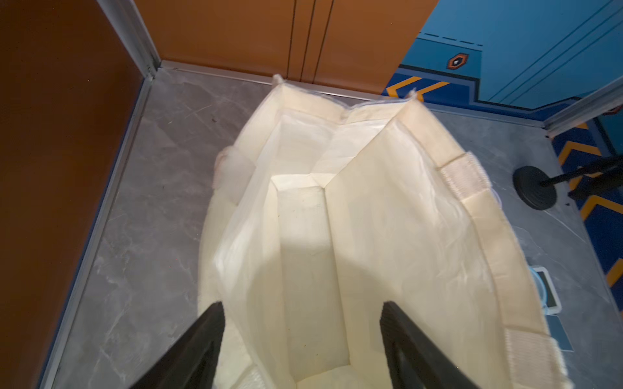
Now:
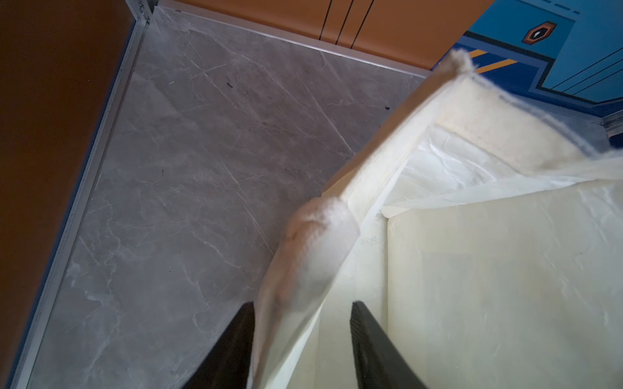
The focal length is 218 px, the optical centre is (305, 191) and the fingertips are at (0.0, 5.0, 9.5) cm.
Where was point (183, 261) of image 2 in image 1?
[177, 253]
